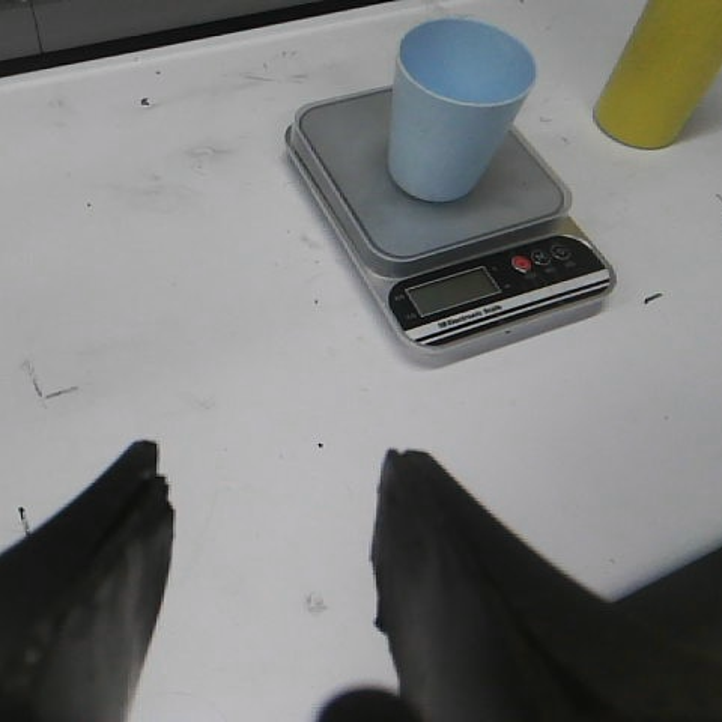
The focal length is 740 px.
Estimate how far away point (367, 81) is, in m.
0.577
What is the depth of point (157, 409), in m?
0.398
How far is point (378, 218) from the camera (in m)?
0.440
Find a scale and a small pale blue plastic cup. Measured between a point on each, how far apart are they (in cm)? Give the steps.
Scale: at (473, 274), depth ≈ 44.0 cm
Small pale blue plastic cup: at (462, 74), depth ≈ 43.5 cm
Difference in the image plane ≈ 11.7 cm
Depth difference = 44.0 - 43.5 = 0.5 cm
Straight-line distance = √(difference in the image plane² + depth difference²) = √(11.7² + 0.5²) = 11.7 cm
